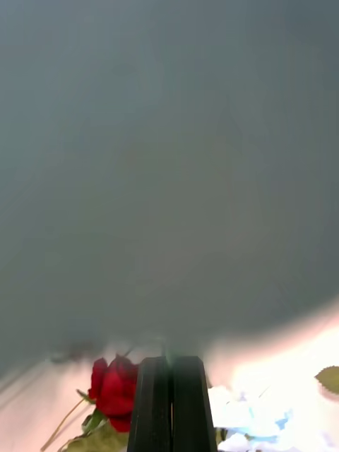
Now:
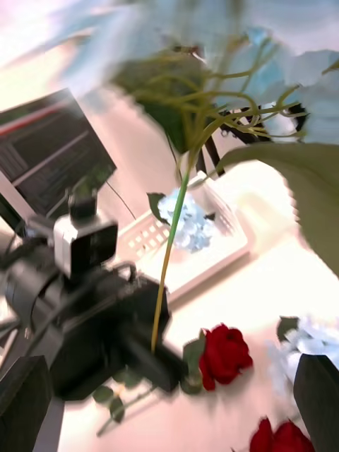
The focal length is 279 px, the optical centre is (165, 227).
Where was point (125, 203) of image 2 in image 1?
out of view
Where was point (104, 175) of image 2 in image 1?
out of view
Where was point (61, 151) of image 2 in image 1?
out of view
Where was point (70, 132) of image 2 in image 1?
out of view
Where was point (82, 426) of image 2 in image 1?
out of view
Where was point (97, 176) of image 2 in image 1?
out of view
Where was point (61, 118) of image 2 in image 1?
out of view
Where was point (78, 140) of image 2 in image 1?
out of view
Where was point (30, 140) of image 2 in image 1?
out of view
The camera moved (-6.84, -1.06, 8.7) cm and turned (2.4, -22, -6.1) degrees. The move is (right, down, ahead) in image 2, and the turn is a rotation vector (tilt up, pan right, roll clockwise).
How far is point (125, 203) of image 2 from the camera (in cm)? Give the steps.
Match in image 1: out of view, so can't triangulate
Depth by eye ≈ 238.3 cm
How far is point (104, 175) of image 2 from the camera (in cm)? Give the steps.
Match in image 1: out of view, so can't triangulate
Depth by eye ≈ 201.2 cm
